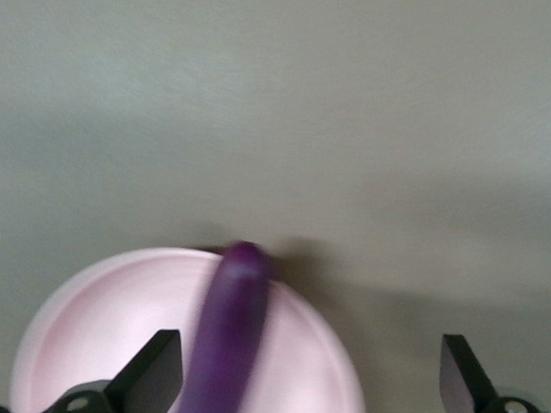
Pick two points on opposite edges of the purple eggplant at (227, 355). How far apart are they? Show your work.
Real span ≈ 2.9 cm
Opposite edges: (194, 348), (253, 362)
Span in pixels = √((253 - 194)² + (362 - 348)²) = 61 px
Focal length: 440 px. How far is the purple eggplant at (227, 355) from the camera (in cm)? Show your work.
Distance from the camera = focal length × real span / span in pixels = 440 × 2.9 / 61 = 20.9 cm
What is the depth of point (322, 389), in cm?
25.4
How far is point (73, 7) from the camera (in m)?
0.256
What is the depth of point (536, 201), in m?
0.246
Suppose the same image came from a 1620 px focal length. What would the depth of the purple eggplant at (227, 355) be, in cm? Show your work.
Distance from the camera = focal length × real span / span in pixels = 1620 × 2.9 / 61 = 77.0 cm
